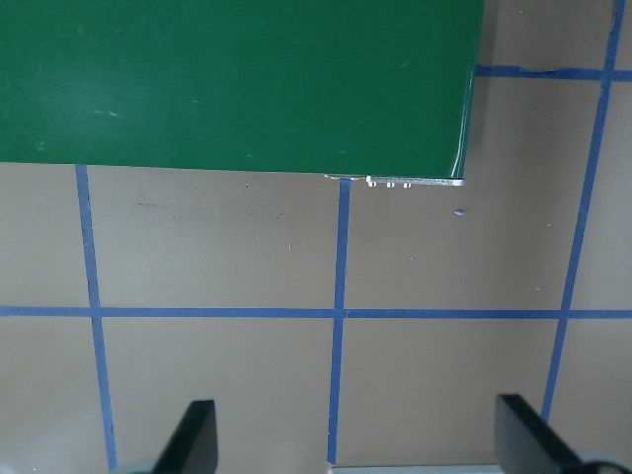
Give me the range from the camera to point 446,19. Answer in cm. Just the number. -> 33.5
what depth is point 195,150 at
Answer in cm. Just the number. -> 35.0
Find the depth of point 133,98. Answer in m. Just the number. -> 0.339
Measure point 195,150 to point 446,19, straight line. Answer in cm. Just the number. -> 21.2
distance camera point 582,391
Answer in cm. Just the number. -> 50.9
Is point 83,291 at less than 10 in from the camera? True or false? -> false
